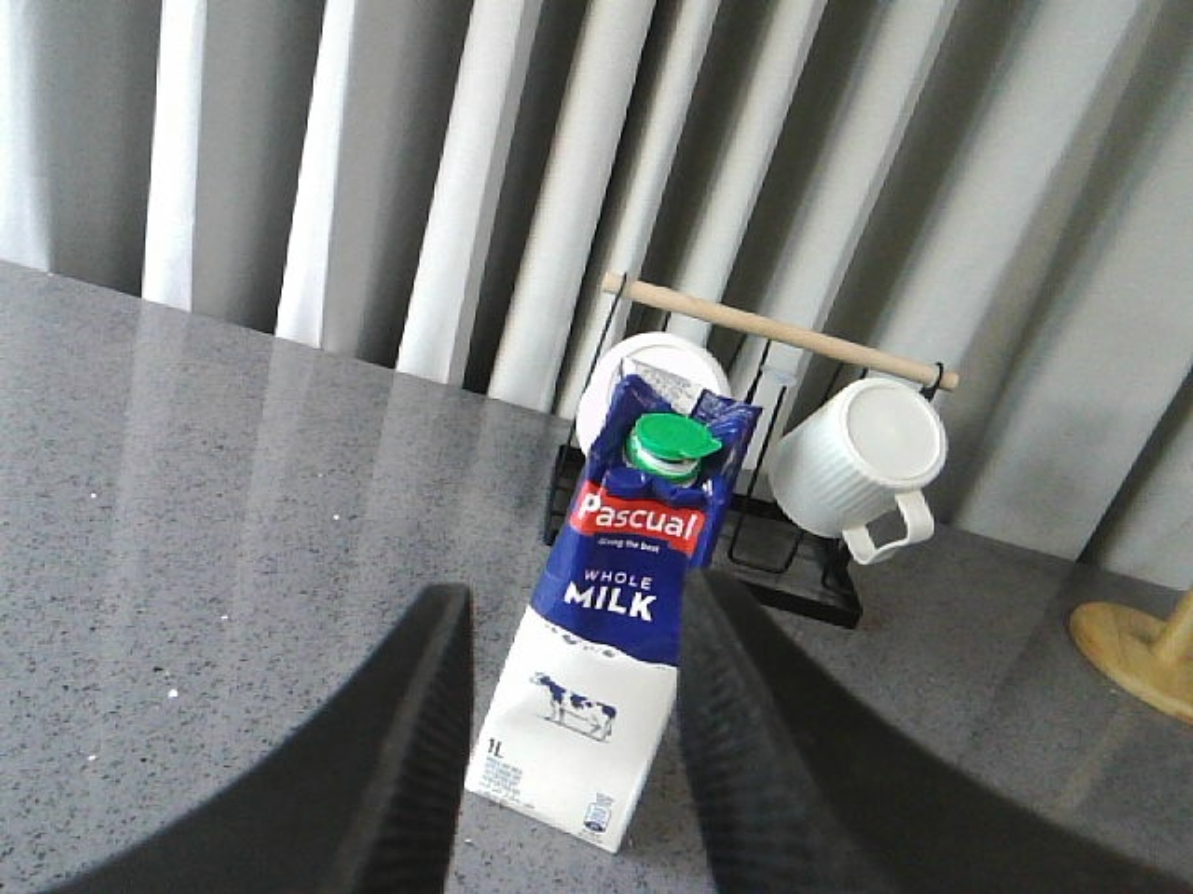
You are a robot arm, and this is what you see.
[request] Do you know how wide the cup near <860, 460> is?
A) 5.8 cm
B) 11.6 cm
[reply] B
